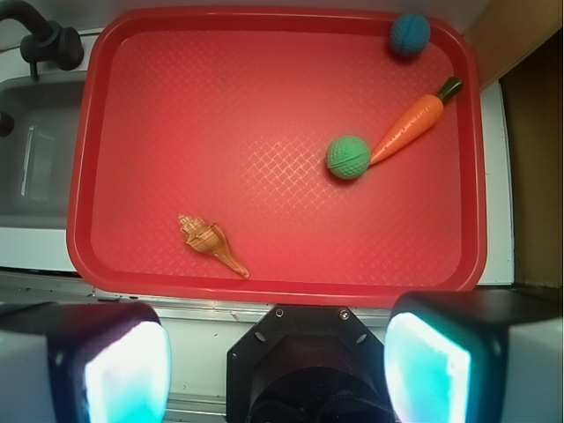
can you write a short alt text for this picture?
a gripper's view from above of a few small items spread out on a tray beside a sink.
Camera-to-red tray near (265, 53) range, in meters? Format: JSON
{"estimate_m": 0.311}
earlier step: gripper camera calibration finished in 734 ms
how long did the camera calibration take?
734 ms
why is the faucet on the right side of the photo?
it's actually on the left
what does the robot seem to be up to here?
it looks like it's getting ready to pick up or sort small objects on a tray.
